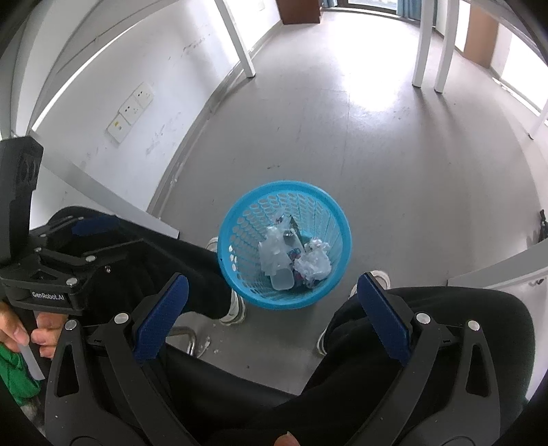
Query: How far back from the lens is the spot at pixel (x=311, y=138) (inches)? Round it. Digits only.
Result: 31
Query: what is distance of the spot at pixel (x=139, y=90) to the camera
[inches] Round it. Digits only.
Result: 22
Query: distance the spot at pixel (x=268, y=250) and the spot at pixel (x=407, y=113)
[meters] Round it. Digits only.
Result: 0.88
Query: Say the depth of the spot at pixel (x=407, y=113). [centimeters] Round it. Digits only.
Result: 75
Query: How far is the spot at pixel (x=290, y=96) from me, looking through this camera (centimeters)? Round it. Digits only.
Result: 94
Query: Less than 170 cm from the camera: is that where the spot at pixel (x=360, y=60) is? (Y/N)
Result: Y
